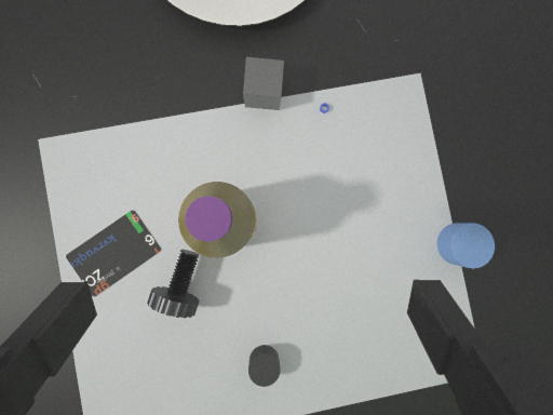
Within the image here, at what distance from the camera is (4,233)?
1.160ft

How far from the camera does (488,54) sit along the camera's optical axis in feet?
1.264

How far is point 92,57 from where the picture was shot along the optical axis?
36.6 centimetres

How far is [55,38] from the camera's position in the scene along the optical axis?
1.200ft

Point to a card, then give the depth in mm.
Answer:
[113, 253], 354 mm

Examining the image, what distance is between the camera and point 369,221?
368 millimetres

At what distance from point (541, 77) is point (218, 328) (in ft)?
1.515

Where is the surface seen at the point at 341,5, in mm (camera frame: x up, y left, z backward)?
(229, -74, -381)

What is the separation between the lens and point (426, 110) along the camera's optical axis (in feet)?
1.235

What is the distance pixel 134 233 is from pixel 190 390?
0.175 meters

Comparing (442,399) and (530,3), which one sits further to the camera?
(530,3)

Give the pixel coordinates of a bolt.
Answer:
(176, 293)

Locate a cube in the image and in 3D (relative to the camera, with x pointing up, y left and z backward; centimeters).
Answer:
(262, 83), at (12.2, 1.3, -33.2)

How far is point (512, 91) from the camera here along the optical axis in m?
0.384

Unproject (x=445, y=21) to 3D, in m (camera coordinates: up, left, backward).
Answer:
(0.214, -0.194, -0.385)

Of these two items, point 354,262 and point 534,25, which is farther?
point 534,25

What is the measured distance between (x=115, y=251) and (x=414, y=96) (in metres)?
0.368

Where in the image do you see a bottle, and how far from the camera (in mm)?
(217,219), 221 mm

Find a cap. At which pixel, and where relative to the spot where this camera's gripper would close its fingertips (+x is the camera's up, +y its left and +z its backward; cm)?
[466, 244], offset (-0.8, -20.3, -22.9)

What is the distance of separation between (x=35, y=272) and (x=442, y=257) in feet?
1.435

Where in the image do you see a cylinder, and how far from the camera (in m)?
(264,365), 0.331 m

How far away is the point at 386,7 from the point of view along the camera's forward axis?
0.383m
